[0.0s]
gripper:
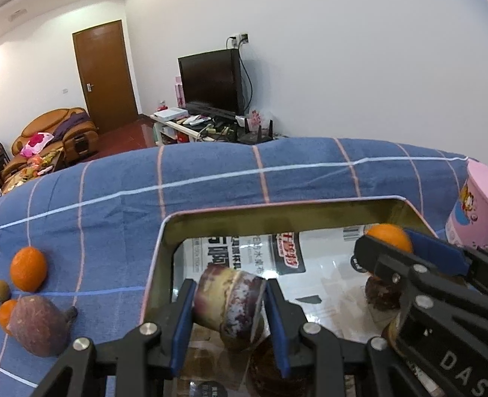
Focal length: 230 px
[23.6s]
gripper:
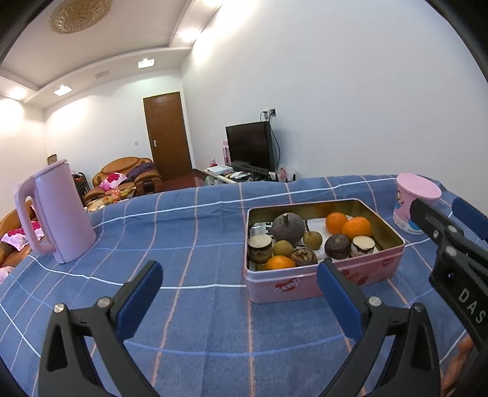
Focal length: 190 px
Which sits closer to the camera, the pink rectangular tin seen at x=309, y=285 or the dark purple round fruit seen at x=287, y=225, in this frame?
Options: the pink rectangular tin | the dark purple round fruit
the pink rectangular tin

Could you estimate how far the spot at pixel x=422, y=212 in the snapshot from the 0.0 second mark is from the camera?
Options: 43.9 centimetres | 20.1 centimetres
20.1 centimetres

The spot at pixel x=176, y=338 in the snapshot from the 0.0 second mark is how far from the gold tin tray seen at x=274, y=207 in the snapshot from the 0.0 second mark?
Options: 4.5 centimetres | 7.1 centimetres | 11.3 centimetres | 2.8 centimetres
11.3 centimetres

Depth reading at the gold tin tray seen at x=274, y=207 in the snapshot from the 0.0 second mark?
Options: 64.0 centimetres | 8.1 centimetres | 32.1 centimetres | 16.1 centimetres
16.1 centimetres

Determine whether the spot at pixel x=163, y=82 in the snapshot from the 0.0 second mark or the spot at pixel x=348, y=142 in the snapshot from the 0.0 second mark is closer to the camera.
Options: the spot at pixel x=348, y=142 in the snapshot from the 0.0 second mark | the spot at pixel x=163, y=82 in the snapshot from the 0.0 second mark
the spot at pixel x=348, y=142 in the snapshot from the 0.0 second mark

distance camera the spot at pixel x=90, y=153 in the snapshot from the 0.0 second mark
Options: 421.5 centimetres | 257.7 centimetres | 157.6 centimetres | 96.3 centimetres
257.7 centimetres

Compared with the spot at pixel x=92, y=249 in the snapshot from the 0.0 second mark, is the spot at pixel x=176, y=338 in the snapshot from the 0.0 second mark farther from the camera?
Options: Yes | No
No

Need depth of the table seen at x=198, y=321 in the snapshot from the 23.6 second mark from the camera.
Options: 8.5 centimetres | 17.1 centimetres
17.1 centimetres

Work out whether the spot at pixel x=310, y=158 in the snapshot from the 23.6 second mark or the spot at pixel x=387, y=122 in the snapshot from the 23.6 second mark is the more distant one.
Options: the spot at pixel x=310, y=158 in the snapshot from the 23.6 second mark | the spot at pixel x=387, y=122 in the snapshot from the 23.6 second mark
the spot at pixel x=310, y=158 in the snapshot from the 23.6 second mark

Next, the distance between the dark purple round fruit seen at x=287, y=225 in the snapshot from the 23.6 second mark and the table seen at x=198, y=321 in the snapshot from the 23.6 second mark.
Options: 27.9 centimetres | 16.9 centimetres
16.9 centimetres

